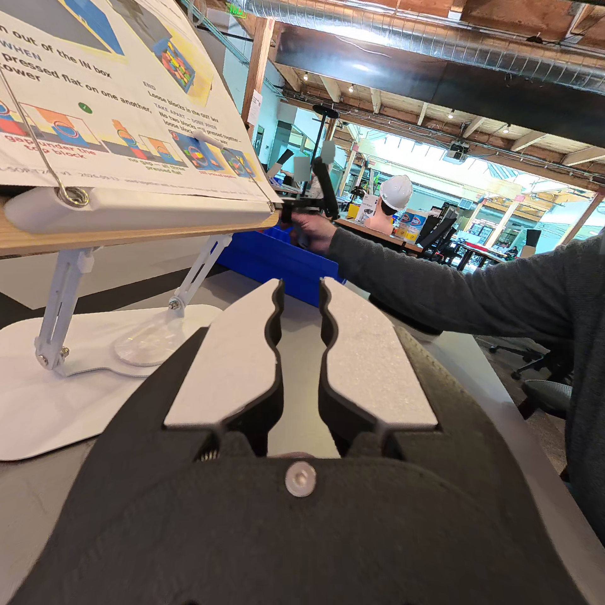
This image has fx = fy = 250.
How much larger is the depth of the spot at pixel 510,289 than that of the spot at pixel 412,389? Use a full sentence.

Taking the spot at pixel 412,389 as the reference, the spot at pixel 510,289 is farther away by 35.2 centimeters.

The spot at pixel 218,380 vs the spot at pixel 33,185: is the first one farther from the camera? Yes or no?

No.

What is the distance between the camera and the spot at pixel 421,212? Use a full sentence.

From the lens, the spot at pixel 421,212 is about 172.8 centimeters away.

